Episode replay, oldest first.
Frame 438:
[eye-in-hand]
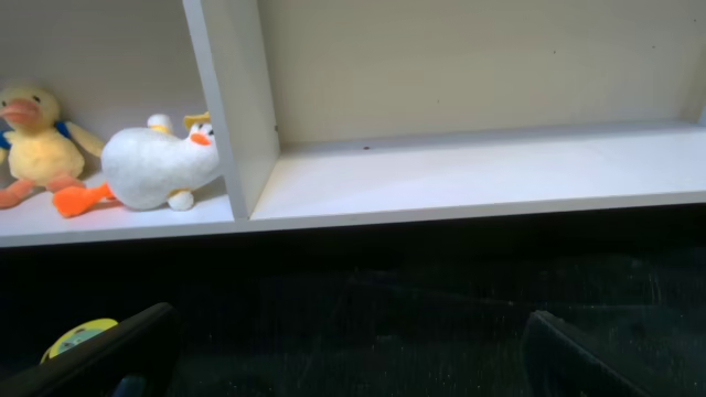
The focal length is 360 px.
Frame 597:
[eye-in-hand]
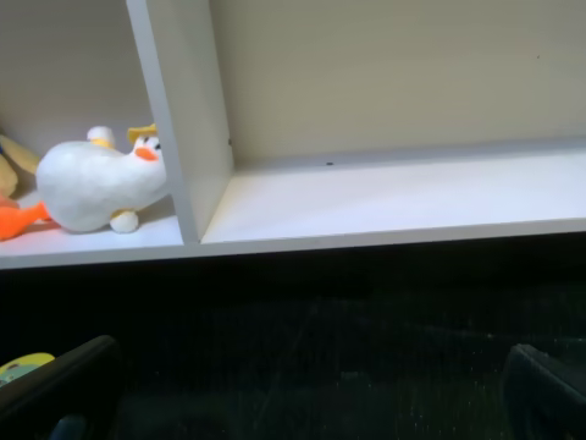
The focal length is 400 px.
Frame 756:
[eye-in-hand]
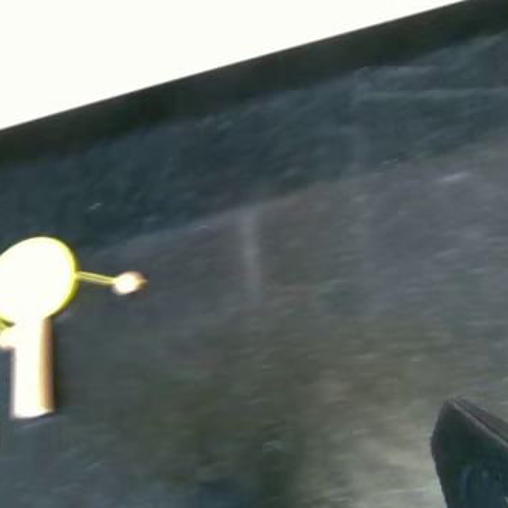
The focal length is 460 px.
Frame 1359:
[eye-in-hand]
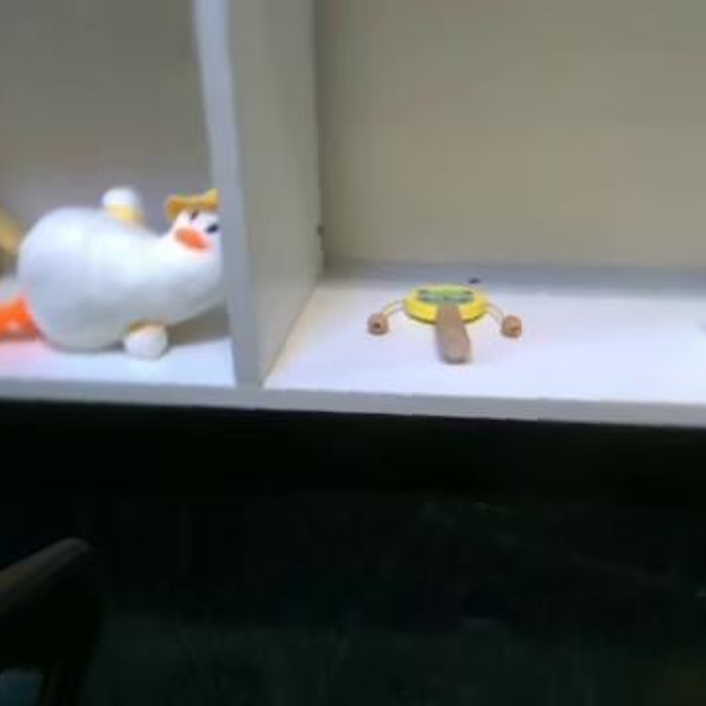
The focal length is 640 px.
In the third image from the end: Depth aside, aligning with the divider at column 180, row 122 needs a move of 101 millimeters to the left and 1 millimeter up.
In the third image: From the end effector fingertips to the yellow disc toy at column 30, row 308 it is 197 millimeters.
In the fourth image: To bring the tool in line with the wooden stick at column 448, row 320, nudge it right.
